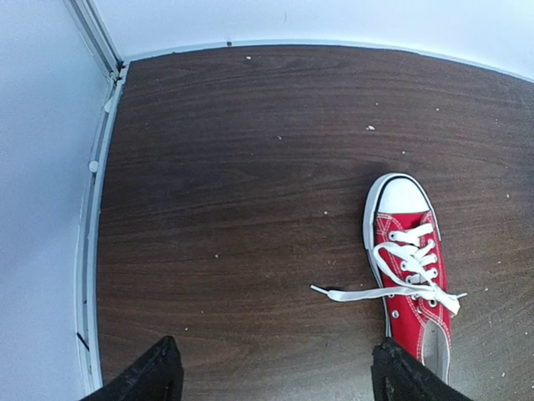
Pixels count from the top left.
the red shoe located at x=401, y=231 horizontal side vs hand - right
fingertips to the red shoe located at x=401, y=231 along approach axis - 16.7 centimeters
